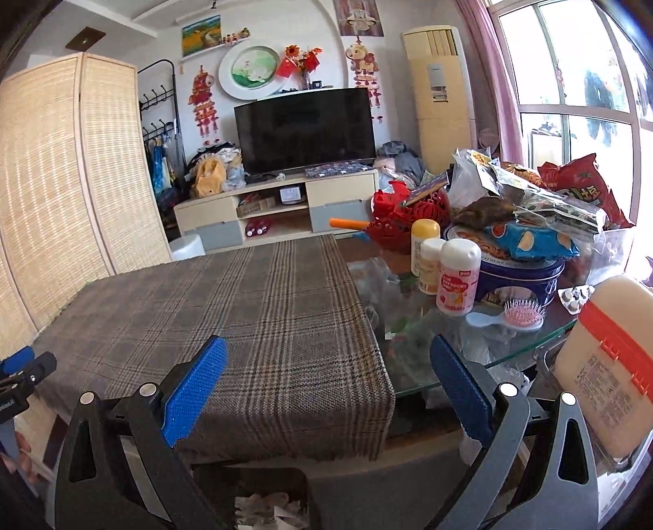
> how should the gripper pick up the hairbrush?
grip it by the handle, away from the bristles
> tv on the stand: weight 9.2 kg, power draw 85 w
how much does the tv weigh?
the tv weighs 9.2 kg.
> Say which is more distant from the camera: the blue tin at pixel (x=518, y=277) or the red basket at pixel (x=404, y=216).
The red basket.
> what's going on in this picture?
two black grippers with blue pads reach toward a cluttered table partly covered by a plaid cloth, with a tv on a stand and a folding screen in the living room behind.
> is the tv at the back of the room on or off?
it looks off
